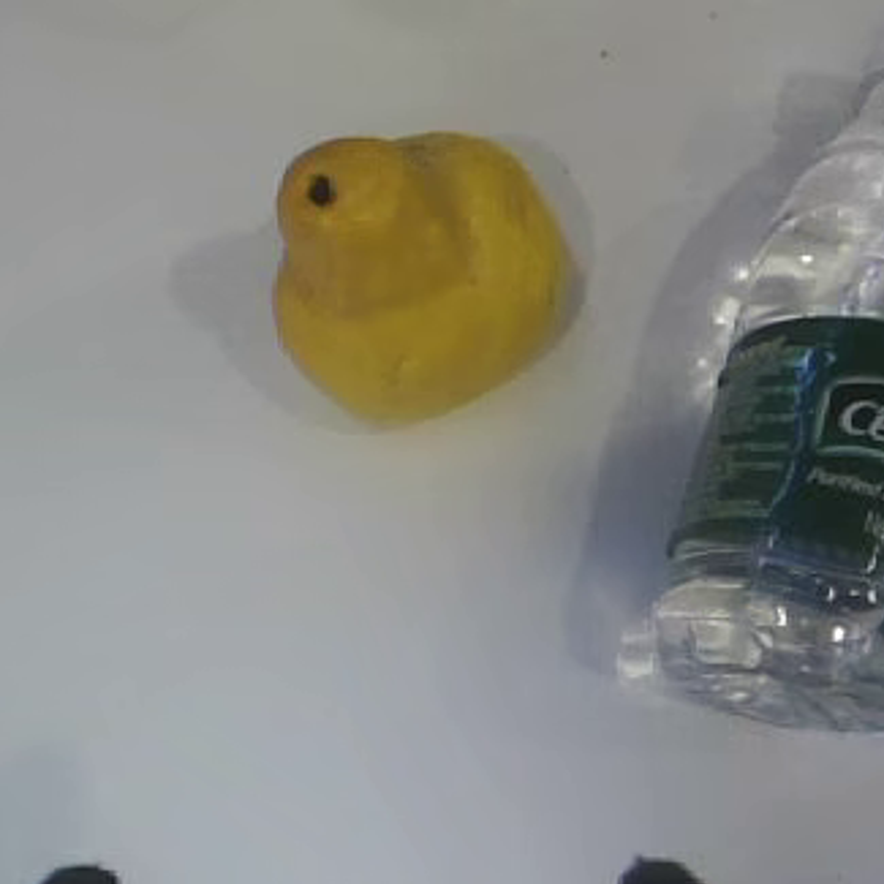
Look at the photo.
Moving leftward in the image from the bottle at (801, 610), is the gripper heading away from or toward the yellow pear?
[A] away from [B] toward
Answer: B
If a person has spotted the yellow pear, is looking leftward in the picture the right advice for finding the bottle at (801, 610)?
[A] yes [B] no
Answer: B
